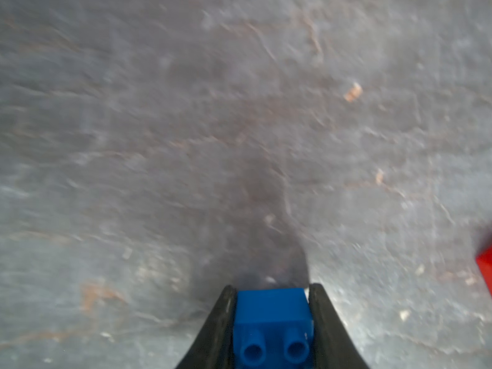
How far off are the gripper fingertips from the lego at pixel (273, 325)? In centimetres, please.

2.0

